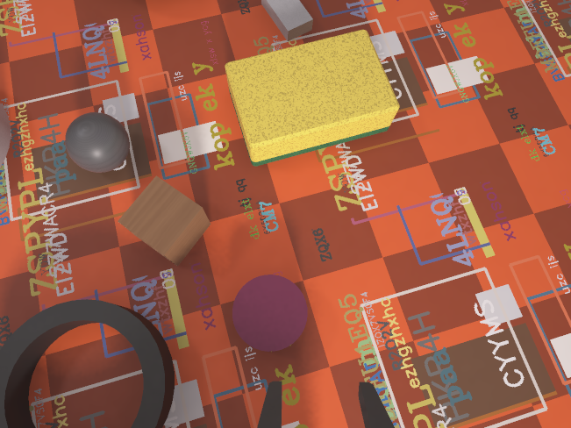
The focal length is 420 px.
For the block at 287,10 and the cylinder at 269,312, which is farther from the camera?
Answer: The block.
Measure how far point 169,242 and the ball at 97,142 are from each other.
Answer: Approx. 8.1 centimetres.
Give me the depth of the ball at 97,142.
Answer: Approx. 26.3 centimetres.
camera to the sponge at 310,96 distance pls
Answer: Approx. 28.3 centimetres.
